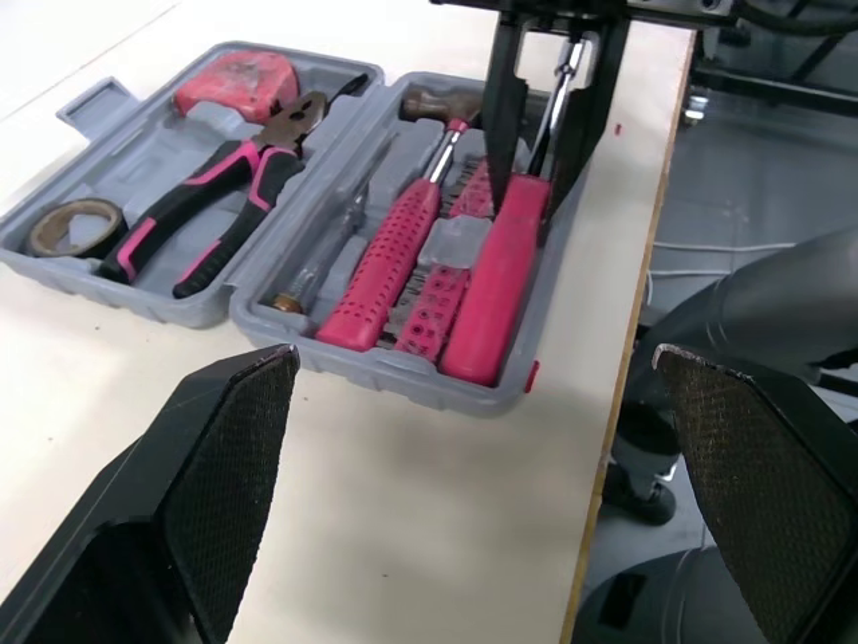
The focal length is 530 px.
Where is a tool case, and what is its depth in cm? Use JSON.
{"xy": [389, 369], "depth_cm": 18.9}
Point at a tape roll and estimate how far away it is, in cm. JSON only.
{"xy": [75, 226], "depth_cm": 24.6}
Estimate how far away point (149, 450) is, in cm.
6.2
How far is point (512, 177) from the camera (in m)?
0.222
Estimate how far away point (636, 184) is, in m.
0.281
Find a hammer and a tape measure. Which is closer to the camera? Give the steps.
Hammer: at (394, 248), depth ~ 22.8 cm
Tape measure: at (240, 83), depth ~ 30.4 cm
Depths: 22.8 < 30.4
Closer: hammer
